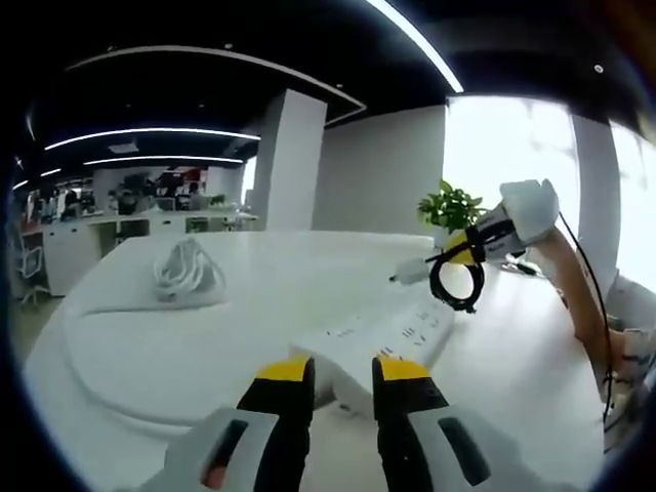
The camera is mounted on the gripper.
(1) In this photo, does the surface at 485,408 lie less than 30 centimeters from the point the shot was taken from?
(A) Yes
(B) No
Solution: (A)
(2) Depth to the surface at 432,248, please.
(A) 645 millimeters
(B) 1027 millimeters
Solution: (B)
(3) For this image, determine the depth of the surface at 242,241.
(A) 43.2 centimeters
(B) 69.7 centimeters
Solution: (B)
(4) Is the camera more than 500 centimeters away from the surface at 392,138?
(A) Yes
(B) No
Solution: (B)
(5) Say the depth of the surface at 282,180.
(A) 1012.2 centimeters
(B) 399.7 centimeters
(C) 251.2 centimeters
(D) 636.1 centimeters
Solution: (C)
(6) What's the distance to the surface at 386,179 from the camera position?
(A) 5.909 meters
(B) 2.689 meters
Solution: (B)
